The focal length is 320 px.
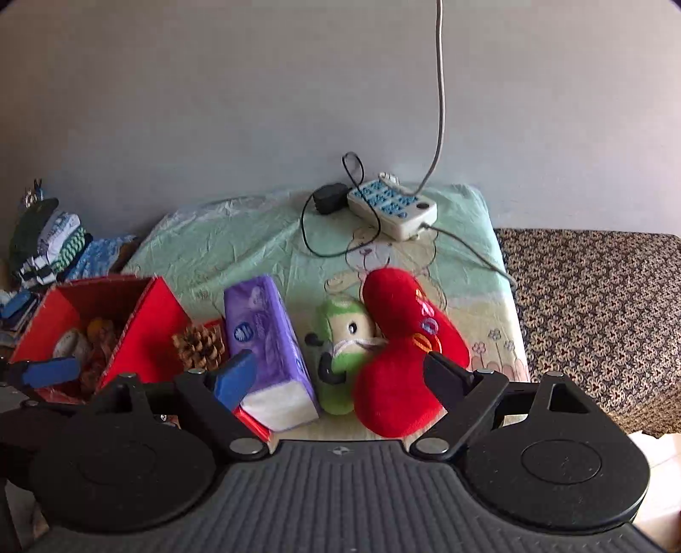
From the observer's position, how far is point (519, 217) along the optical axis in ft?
2.007

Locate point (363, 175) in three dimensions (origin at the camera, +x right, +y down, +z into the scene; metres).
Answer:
(0.036, -0.207, 0.581)

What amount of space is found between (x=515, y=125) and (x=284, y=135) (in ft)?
1.435

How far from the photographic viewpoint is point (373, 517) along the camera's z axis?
40 millimetres

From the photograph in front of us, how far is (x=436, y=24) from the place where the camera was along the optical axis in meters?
0.336

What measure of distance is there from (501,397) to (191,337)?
0.275 meters

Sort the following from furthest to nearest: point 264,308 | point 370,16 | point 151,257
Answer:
point 151,257 → point 370,16 → point 264,308

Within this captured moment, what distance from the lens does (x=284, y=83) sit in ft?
1.509

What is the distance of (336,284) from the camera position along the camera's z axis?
44.0cm

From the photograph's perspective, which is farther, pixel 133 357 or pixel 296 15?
pixel 296 15

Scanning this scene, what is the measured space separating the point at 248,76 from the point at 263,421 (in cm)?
53.0

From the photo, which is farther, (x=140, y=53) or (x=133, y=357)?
(x=140, y=53)

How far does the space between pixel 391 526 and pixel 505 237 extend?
2.251 feet

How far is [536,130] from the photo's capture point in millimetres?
477

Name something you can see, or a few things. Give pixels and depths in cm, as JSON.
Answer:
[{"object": "black adapter", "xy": [329, 203], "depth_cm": 55.1}]

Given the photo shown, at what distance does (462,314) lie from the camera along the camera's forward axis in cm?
36.8

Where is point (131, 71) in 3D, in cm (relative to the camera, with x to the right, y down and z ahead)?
(-41.6, -41.4, 40.5)

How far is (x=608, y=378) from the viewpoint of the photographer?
363 millimetres
